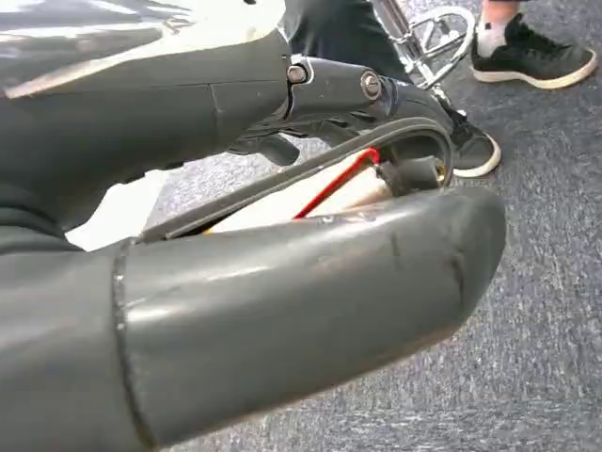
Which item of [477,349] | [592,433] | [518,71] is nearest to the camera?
[592,433]

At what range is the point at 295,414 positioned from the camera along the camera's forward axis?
793 mm

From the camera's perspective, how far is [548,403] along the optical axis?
534mm

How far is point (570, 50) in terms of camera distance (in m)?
0.817

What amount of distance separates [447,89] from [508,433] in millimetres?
819

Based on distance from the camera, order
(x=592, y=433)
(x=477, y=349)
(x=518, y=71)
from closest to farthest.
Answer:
(x=592, y=433) → (x=477, y=349) → (x=518, y=71)

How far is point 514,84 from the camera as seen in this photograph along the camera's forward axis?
91.7 cm

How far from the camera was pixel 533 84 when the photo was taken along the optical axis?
2.847 feet

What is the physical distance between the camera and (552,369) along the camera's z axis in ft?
1.829

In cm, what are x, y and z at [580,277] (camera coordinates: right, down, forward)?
(44.7, 8.2, 61.1)

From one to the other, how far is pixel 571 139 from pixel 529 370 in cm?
46.9

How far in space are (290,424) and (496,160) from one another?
2.195 feet

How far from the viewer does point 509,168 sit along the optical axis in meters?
0.811

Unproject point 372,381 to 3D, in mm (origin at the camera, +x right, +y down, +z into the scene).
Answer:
(131, 285, 736)

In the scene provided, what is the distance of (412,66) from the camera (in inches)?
40.40

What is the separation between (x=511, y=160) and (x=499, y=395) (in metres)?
0.476

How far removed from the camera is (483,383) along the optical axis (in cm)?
60.6

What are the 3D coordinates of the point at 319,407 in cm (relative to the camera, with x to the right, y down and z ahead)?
(3.6, 34.4, 77.2)

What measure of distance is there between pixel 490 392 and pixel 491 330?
0.340ft

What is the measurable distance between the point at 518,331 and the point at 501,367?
0.065 metres

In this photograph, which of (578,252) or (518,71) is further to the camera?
(518,71)

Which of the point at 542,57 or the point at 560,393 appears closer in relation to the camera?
the point at 560,393
